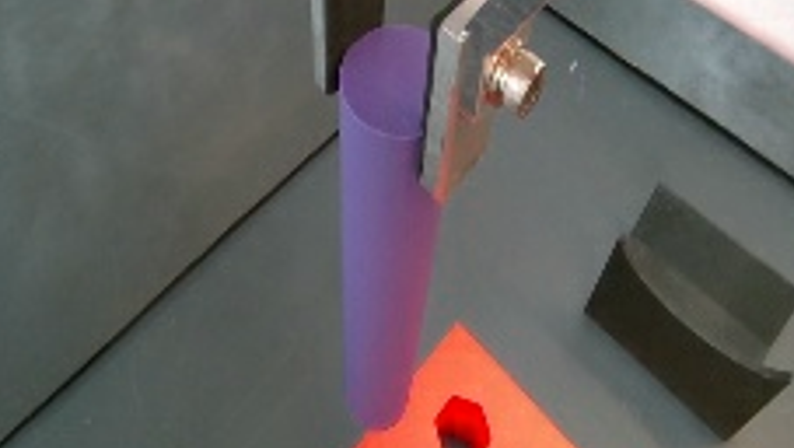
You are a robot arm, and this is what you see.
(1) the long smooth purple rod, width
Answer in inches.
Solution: 1.2 in
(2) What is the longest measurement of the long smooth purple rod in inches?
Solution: 6.1 in
